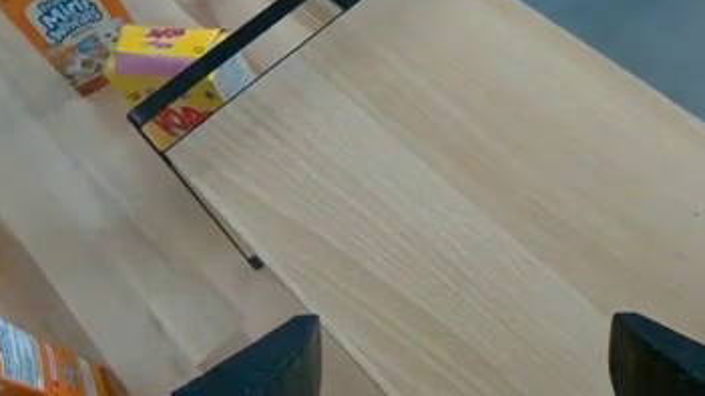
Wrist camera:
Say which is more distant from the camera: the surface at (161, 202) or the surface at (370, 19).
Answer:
The surface at (161, 202)
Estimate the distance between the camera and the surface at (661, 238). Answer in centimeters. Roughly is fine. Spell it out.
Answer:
Twenty-eight centimetres
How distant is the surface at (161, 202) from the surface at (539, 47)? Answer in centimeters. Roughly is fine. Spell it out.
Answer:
Thirty-one centimetres
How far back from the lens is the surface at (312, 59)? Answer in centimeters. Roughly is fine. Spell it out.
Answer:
Thirty-six centimetres
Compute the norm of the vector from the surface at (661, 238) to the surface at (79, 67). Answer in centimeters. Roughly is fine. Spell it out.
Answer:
Forty-seven centimetres
